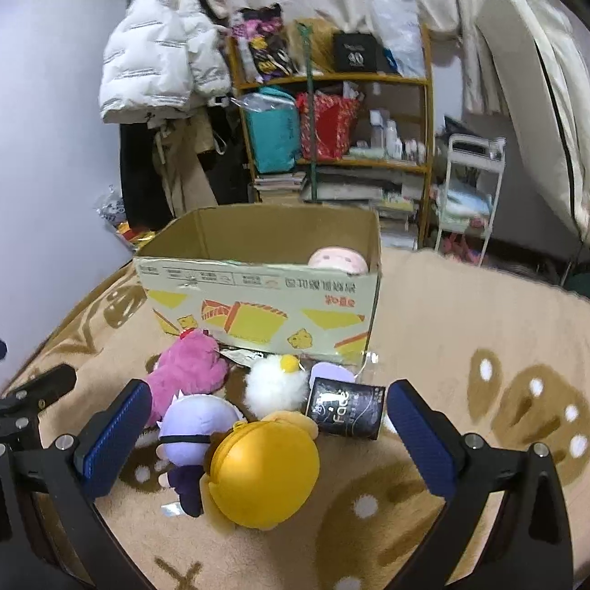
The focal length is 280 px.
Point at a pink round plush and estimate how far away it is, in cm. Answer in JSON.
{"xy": [339, 259], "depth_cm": 31.7}
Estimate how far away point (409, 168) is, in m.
0.805
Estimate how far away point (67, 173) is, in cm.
84.1
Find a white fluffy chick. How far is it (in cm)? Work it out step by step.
Position in the image: (275, 386)
Endpoints: (245, 387), (308, 387)
Size in pixels = 308 - 245 = 63 px
True size ≈ 5.3 cm
Depth = focal length * true size / size in pixels = 280 * 5.3 / 63 = 23.6 cm
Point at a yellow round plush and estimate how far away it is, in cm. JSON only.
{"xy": [265, 472], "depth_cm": 16.3}
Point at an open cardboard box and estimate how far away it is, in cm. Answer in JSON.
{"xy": [265, 295], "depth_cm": 24.4}
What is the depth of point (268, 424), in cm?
18.8
